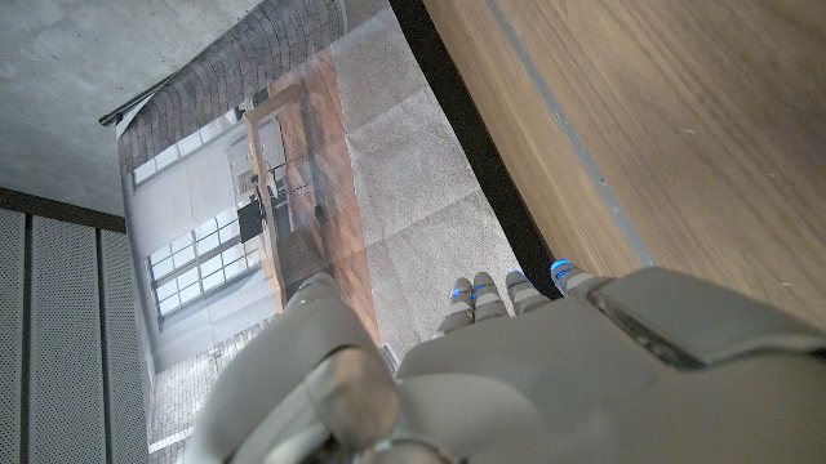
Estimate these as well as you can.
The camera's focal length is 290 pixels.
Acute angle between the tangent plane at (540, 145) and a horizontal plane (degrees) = 0
